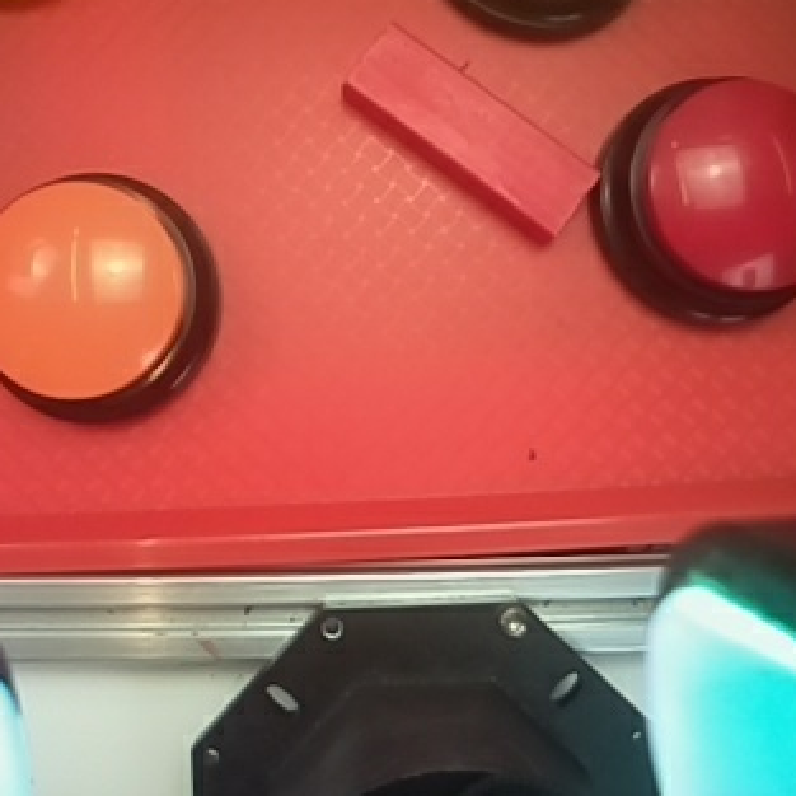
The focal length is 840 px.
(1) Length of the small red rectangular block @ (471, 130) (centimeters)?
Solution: 9 cm
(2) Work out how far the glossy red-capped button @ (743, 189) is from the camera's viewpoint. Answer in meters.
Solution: 0.27 m
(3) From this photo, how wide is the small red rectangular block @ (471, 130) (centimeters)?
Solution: 3 cm
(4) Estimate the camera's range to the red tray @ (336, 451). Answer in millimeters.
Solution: 298 mm
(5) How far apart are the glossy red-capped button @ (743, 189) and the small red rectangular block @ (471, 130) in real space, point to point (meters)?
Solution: 0.09 m
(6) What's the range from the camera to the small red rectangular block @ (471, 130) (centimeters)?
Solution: 29 cm
